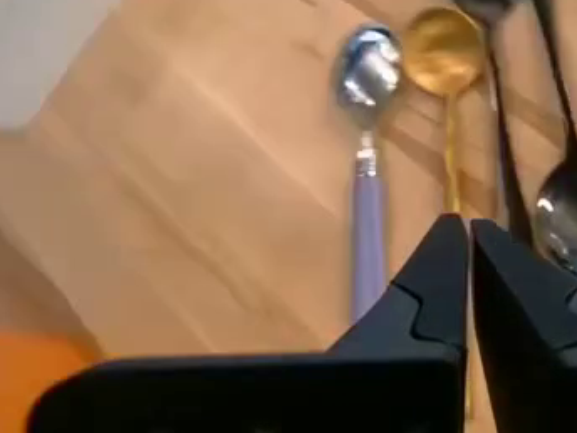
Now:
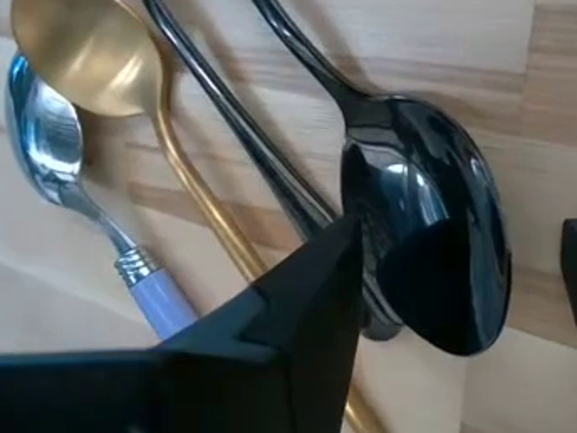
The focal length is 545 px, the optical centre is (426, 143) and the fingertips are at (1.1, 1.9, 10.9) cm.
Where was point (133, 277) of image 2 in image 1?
[362, 173]
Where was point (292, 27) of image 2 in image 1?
[564, 103]
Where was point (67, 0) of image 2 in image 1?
[458, 26]
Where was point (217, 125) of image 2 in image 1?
[478, 123]
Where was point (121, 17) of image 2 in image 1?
[477, 49]
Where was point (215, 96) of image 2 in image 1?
[495, 110]
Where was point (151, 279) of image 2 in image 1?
[372, 180]
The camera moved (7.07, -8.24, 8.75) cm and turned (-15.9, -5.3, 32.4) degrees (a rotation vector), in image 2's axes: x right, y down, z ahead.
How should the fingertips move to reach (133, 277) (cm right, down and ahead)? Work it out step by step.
In image 1: (362, 173)
Lens distortion: small
With the camera's turn undone = (362, 173) rotated by (15.9, 5.3, -32.4) degrees = (394, 44)
Disparity in x = 394 - 133 = 261 px
Pixels from centre = 394 - 426 = -32 px
Depth = (focal length × move right - pixels from centre × move ahead) / disparity = (545 × 7.07 - (-32) × 8.75) / 261 = (3853.15 - (-280)) / 261 = 4133.15 / 261 = 15.8 cm
Right of the camera = (x - centre x) × depth / focal length = (133 - 426) × 15.8 / 545 = -8.5 cm
Down from the camera = (y - centre y) × depth / focal length = (277 - 143) × 15.8 / 545 = 3.9 cm
From the fingertips = (right, down, depth) - fingertips = (-8.5, 3.9, 15.8) - (1.1, 1.9, 10.9) = (-9.6, 2.0, 4.9) cm
Between the fingers? no
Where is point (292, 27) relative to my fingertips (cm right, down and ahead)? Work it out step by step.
In image 1: (564, 103)
Lens distortion: small
With the camera's turn undone = (564, 103) rotated by (15.9, 5.3, -32.4) degrees = (537, -144)
Disparity in x = 537 - 292 = 245 px
Pixels from centre = 537 - 426 = 111 px
Depth = (focal length × move right - pixels from centre × move ahead) / disparity = (545 × 7.07 - 111 × 8.75) / 245 = (3853.15 - 971.25) / 245 = 2881.9 / 245 = 11.8 cm
Right of the camera = (x - centre x) × depth / focal length = (292 - 426) × 11.8 / 545 = -2.9 cm
Down from the camera = (y - centre y) × depth / focal length = (27 - 143) × 11.8 / 545 = -2.5 cm
From the fingertips = (right, down, depth) - fingertips = (-2.9, -2.5, 11.8) - (1.1, 1.9, 10.9) = (-4.0, -4.4, 0.9) cm
Between the fingers? no
